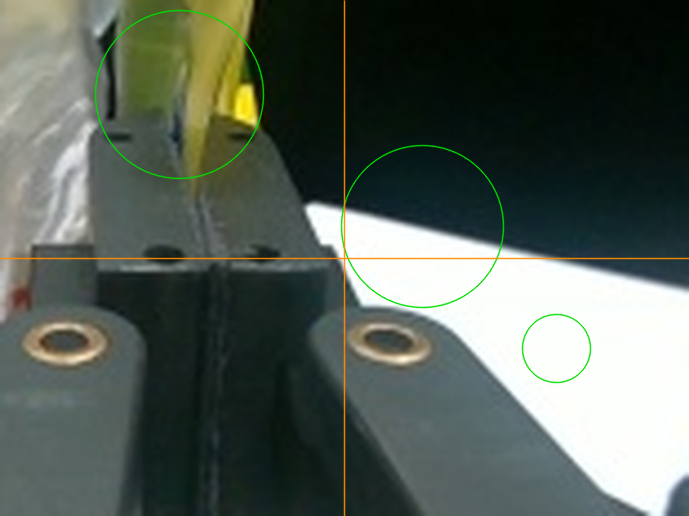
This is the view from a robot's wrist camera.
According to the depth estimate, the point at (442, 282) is 68.2 cm from the camera.
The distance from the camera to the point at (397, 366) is 7.7 cm.
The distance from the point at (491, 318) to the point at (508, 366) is 6.2 cm.
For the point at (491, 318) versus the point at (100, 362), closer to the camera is the point at (100, 362).
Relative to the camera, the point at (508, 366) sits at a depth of 57.8 cm.
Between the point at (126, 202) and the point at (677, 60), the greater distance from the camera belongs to the point at (677, 60).
